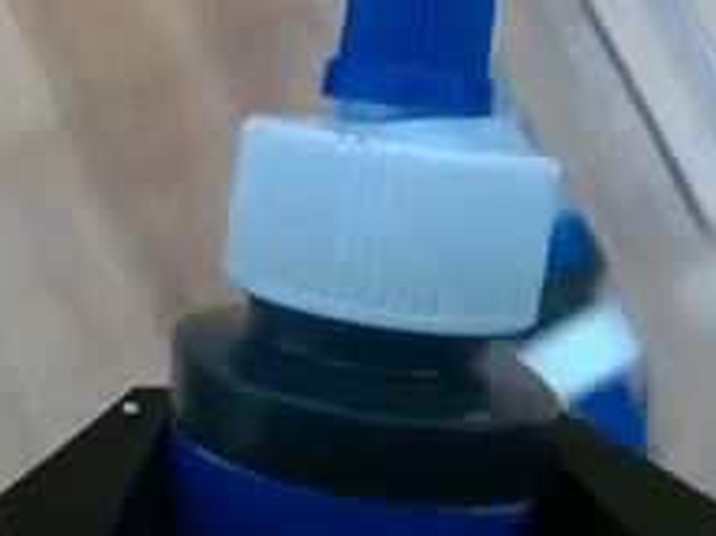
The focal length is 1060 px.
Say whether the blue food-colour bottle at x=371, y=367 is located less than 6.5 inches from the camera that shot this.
yes

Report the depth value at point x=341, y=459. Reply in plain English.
Roughly 3.2 inches from the viewpoint.

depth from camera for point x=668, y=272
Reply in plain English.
Depth: 11.1 inches.

